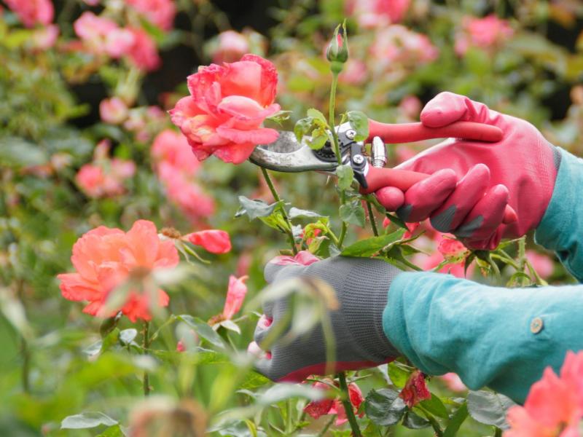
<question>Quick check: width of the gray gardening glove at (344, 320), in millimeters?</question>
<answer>101 mm</answer>
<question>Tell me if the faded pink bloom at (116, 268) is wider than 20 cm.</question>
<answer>No</answer>
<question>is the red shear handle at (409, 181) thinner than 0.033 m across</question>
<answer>Yes</answer>
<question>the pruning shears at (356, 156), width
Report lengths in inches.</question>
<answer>2.2 in</answer>
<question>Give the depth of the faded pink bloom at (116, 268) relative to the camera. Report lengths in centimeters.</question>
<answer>97.9 cm</answer>
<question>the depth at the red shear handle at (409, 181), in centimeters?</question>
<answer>106.0 cm</answer>
